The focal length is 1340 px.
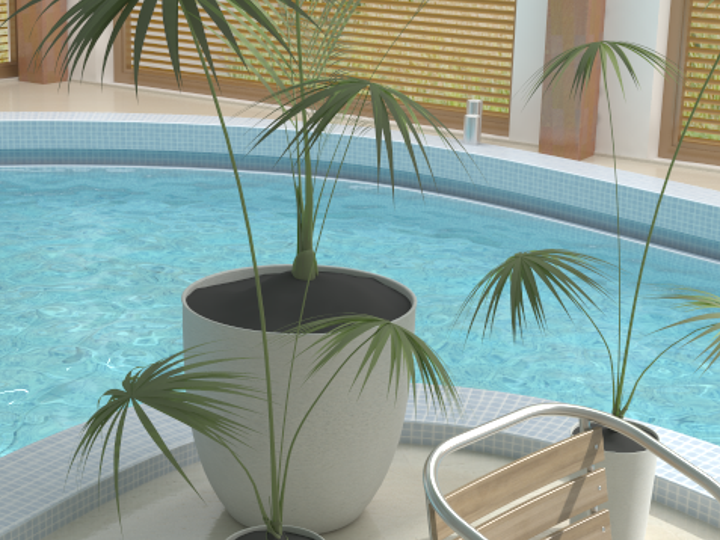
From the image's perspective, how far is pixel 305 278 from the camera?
3731mm

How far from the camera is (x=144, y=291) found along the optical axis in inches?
268

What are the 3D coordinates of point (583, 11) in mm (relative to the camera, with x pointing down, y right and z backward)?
(-1723, 1488, -8804)

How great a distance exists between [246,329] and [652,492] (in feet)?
4.62

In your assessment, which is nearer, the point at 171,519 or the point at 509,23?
the point at 171,519

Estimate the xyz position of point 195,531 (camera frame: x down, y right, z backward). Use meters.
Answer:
(0.73, -0.46, -3.81)

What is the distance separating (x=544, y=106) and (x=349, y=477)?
5833 mm

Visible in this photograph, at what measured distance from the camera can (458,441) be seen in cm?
263

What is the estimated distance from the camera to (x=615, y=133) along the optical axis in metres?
9.19

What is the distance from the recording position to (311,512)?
3703 mm

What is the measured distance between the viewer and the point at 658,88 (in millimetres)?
9086

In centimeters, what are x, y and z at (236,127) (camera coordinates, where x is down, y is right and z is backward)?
(-102, -88, -952)

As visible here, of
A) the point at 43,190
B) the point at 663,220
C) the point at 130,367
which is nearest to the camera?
the point at 130,367

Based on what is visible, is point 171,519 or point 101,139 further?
point 101,139

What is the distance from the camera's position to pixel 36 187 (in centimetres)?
895

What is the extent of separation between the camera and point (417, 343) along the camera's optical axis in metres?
3.00

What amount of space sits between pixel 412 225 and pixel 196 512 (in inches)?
179

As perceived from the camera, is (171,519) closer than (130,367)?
Yes

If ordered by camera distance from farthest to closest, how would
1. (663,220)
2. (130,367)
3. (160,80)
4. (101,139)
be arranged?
(160,80) → (101,139) → (663,220) → (130,367)

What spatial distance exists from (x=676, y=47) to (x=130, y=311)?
450cm

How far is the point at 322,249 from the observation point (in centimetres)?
767

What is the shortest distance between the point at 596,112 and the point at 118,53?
15.1ft

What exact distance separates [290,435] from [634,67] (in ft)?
20.0
